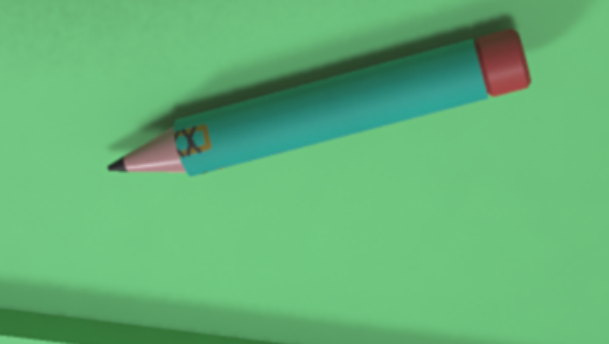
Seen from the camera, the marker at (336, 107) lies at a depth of 0.222 m.
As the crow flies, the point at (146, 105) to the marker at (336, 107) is 0.041 m.
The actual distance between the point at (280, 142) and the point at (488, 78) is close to 0.043 m.
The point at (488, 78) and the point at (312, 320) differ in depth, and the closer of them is the point at (488, 78).
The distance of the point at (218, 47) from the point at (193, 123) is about 0.016 m.
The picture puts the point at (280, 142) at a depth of 0.226 m.
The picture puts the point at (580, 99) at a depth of 0.236 m.
